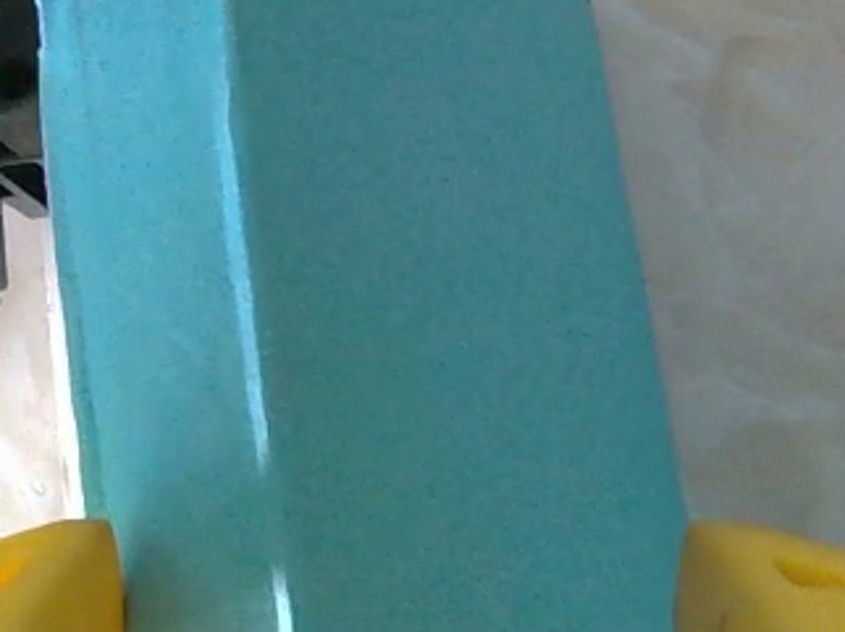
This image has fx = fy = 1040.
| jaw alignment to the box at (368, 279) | 3 mm left, 21 mm up. |
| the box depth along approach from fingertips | 17 mm. |
